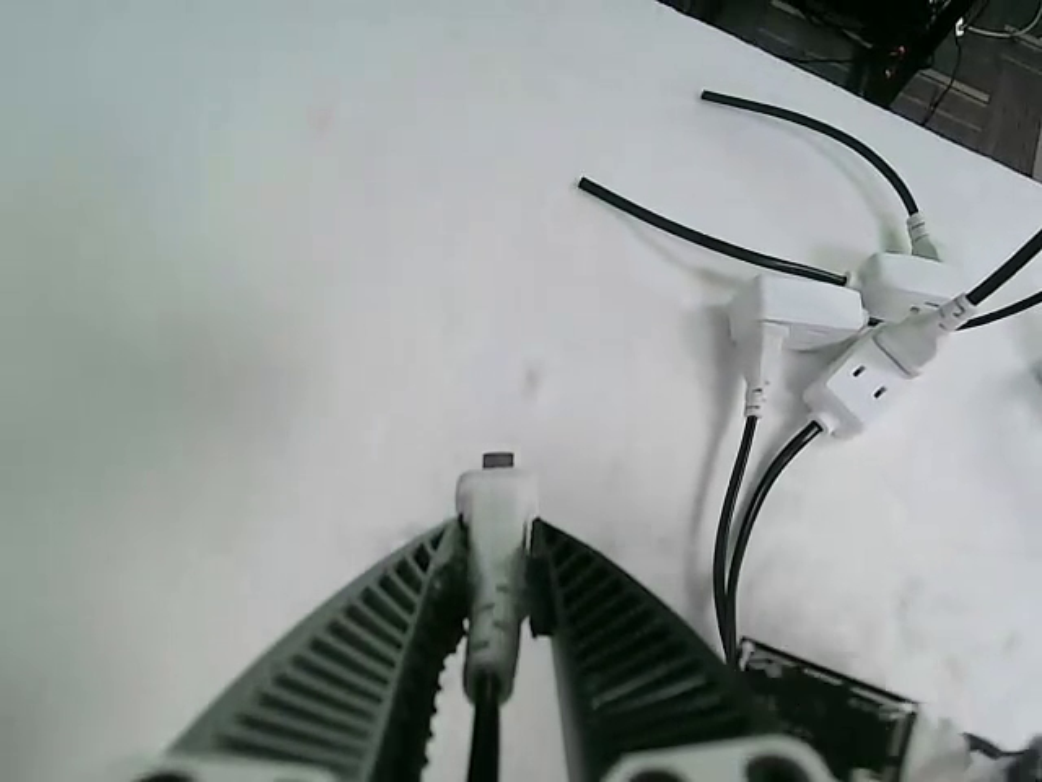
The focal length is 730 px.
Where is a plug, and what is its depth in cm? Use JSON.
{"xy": [899, 284], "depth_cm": 32.2}
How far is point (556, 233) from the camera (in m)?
0.325
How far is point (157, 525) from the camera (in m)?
0.268
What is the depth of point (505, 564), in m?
0.120
